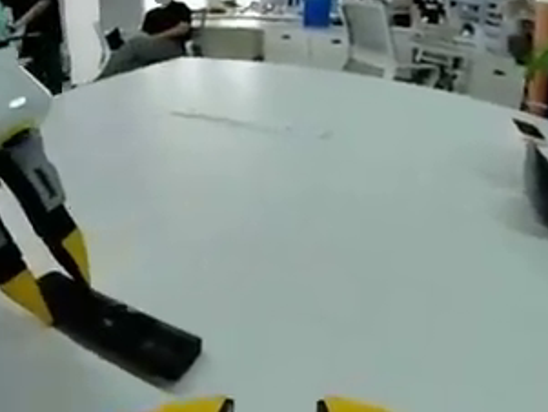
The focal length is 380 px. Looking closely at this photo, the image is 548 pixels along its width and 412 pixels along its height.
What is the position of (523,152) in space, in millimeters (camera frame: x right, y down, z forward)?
(457, -100, 592)

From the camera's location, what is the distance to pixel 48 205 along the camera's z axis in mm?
245

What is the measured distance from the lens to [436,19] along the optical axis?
4381mm

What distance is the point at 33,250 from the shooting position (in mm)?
314

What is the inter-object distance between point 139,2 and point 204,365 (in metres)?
4.264

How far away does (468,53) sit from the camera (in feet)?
7.176

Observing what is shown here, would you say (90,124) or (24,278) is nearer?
(24,278)

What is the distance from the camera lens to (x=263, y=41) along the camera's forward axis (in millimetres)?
2742

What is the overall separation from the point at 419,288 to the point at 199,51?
9.477 ft

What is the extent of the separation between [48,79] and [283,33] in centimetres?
169.5

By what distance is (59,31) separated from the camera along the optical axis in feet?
7.161

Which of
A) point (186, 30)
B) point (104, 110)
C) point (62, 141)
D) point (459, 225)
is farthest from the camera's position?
point (186, 30)

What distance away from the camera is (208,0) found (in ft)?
16.282

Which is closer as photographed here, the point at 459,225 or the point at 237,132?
the point at 459,225

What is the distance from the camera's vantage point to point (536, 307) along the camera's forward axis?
267 millimetres

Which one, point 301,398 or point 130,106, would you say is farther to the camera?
point 130,106

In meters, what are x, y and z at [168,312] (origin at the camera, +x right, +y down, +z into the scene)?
(-0.076, 0.077, 0.264)

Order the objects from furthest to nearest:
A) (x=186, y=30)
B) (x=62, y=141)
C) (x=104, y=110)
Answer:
(x=186, y=30), (x=104, y=110), (x=62, y=141)

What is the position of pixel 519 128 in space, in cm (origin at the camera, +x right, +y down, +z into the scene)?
(54.7, -17.4, 71.7)

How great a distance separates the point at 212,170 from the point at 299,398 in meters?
0.318

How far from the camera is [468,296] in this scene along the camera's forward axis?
0.283m

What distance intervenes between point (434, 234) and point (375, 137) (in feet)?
0.889

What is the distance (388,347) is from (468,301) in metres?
0.090
